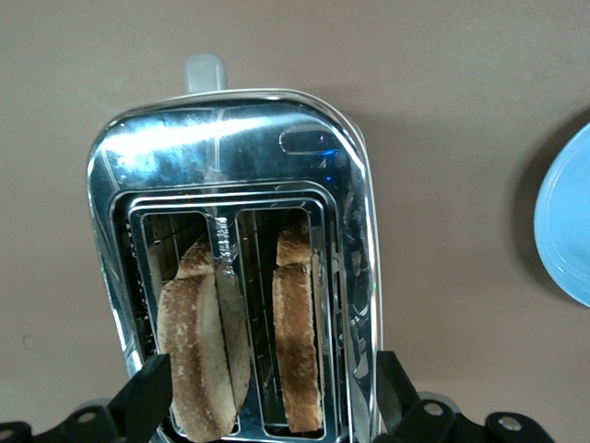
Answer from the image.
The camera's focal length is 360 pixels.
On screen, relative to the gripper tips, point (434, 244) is higher.
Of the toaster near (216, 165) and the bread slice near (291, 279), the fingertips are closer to the bread slice.
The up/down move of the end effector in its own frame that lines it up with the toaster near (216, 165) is 9.0 cm up.
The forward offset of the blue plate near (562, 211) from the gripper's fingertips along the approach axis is 15.5 cm.
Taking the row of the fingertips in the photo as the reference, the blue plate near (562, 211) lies above it.
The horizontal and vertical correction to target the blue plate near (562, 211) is 24.4 cm right and 6.1 cm up.
